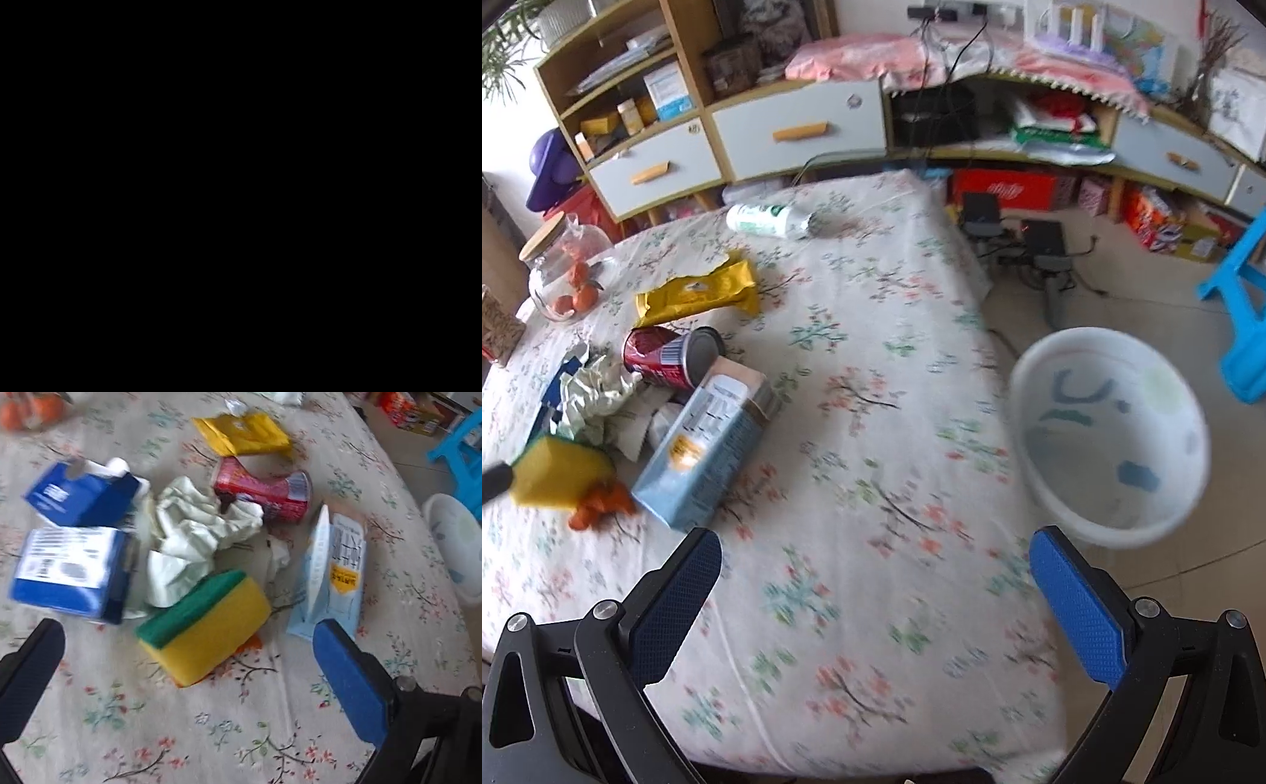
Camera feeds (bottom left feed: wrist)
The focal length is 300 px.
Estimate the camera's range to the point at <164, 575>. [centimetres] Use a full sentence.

The depth of the point at <164, 575> is 17.8 centimetres.

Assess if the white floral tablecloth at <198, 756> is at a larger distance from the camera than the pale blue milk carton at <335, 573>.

No.

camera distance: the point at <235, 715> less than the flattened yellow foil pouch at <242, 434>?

Yes.

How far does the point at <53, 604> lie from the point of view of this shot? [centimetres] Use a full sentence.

The range from the camera to the point at <53, 604> is 15.6 centimetres.

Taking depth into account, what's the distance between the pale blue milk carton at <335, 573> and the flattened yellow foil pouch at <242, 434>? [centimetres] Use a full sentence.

Measured in 3D, the distance from the pale blue milk carton at <335, 573> to the flattened yellow foil pouch at <242, 434> is 15.8 centimetres.

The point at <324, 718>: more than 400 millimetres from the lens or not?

No.

